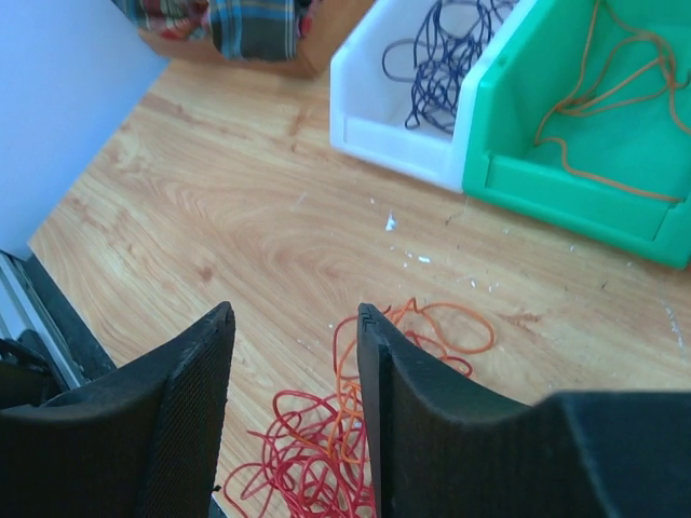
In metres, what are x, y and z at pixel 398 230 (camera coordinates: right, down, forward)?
(0.038, -0.021, 0.338)

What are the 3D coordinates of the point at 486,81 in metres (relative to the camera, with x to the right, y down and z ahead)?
(0.077, -0.098, 0.258)

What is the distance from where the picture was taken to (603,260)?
0.878 feet

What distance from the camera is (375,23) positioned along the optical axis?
1.109 feet

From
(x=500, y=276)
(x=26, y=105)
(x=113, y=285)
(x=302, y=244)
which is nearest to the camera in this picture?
(x=500, y=276)

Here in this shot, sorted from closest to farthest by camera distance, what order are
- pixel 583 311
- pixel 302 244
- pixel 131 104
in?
pixel 583 311, pixel 302 244, pixel 131 104

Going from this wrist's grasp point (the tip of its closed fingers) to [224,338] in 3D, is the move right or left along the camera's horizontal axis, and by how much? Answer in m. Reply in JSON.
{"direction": "left", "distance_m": 0.019}

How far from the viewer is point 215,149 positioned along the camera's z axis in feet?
1.619

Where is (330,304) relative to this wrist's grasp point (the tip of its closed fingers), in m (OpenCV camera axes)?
(0.005, 0.014, 0.186)

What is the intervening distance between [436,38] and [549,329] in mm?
244

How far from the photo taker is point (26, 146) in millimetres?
595

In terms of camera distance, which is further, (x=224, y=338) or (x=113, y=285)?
(x=113, y=285)

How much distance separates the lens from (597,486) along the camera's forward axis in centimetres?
3.3

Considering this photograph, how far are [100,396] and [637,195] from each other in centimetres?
24.4

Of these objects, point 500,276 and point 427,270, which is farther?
point 427,270

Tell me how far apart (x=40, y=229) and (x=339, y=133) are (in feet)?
1.575

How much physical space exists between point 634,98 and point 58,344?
54.8 centimetres

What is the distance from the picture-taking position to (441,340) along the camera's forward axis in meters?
0.287

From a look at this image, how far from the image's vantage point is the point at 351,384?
0.982 ft

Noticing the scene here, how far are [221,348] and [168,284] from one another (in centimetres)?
32.8

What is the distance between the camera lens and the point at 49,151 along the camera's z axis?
616mm

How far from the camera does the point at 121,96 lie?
2.138 feet

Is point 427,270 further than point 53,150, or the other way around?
point 53,150

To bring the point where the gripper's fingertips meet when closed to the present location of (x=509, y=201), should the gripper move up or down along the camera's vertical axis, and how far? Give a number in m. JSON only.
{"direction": "up", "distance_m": 0.052}

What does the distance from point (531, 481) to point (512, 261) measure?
26.4 centimetres

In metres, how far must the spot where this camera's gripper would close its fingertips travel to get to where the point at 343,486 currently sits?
0.166

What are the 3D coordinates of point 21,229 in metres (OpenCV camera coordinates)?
(-0.464, -0.043, 0.629)
